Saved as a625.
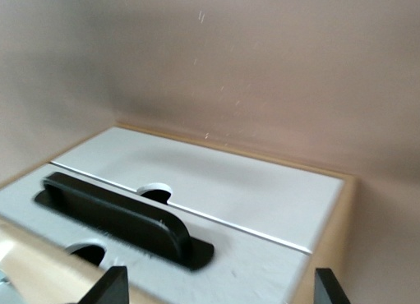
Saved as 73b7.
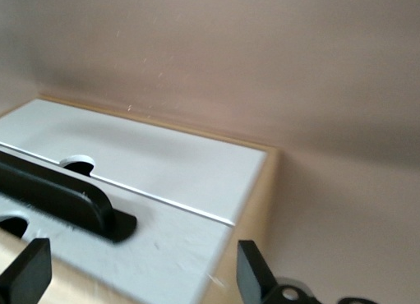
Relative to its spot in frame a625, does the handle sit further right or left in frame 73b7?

Left

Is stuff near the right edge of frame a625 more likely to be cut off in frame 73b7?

No

